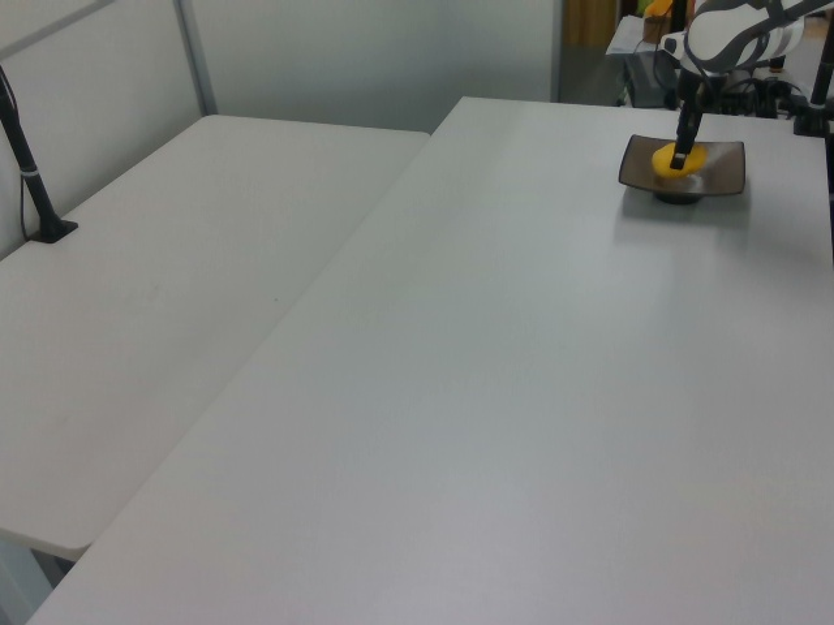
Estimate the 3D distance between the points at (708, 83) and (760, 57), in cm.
13.4
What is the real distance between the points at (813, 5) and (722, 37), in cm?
13.1
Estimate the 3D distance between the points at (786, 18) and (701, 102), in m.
0.282
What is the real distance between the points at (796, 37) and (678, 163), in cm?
29.1
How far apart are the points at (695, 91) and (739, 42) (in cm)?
20.8
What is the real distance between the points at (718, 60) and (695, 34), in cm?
5.2
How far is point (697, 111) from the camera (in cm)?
134.3
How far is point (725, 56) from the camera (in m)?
1.143
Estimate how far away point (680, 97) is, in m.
1.347
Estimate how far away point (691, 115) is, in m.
1.351
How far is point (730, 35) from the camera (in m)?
1.121
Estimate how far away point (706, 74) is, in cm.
129.4
